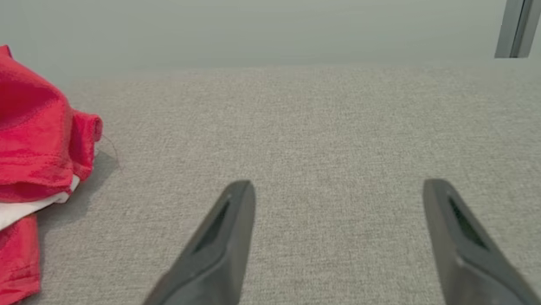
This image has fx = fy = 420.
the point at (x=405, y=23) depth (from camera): 67.1 cm
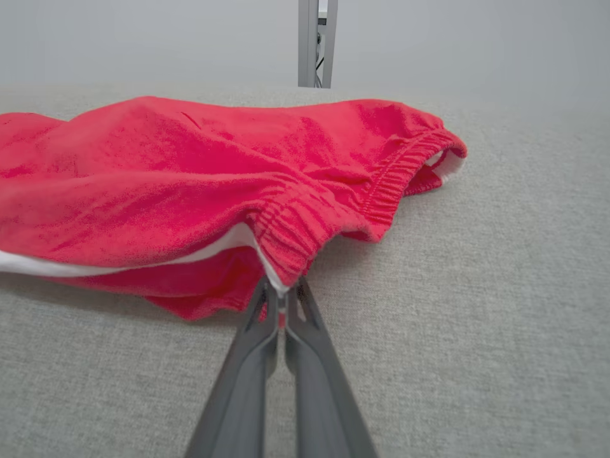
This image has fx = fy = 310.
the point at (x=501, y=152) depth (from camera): 25.7 cm
